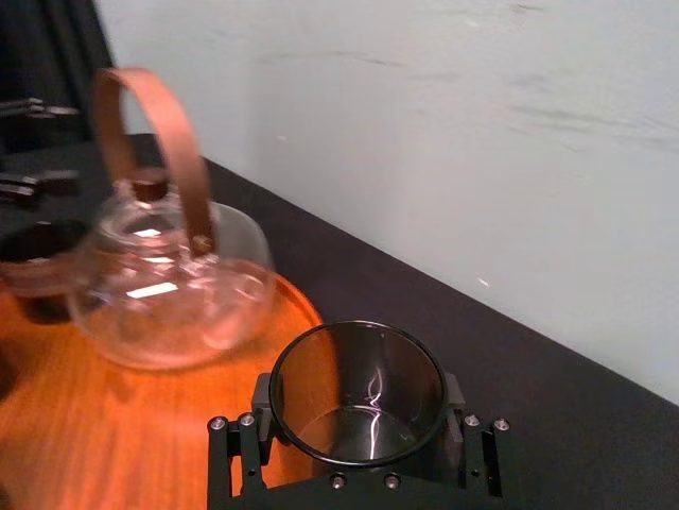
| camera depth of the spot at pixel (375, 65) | 15.4 inches |
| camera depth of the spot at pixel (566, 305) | 13.2 inches |
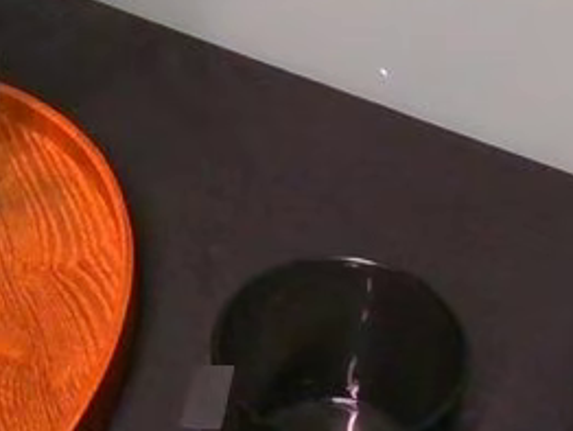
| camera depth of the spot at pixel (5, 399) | 11.3 inches |
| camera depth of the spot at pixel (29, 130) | 16.2 inches |
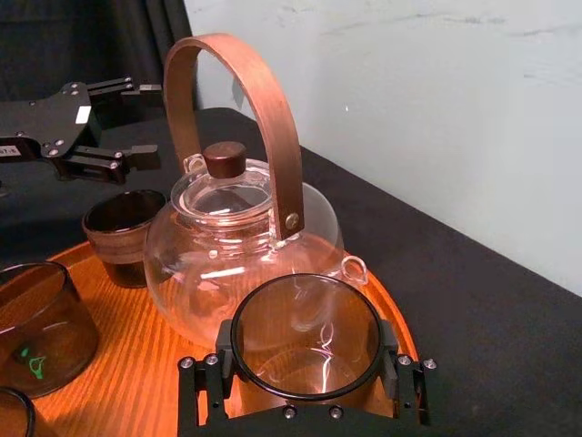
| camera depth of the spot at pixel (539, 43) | 10.1 inches |
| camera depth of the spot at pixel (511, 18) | 10.5 inches |
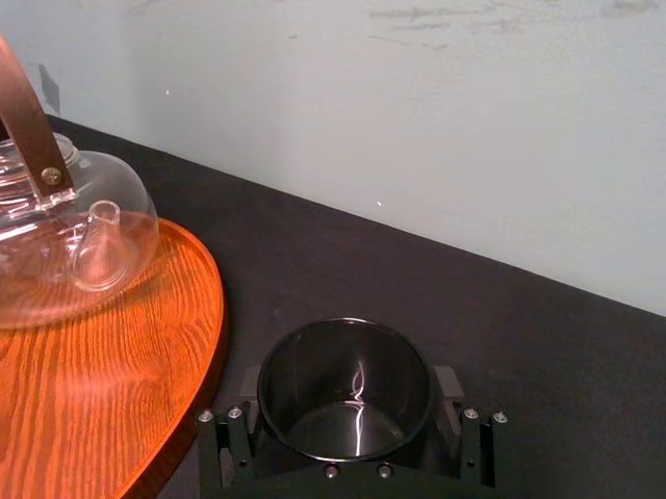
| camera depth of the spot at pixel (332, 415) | 7.7 inches |
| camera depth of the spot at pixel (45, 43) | 24.3 inches |
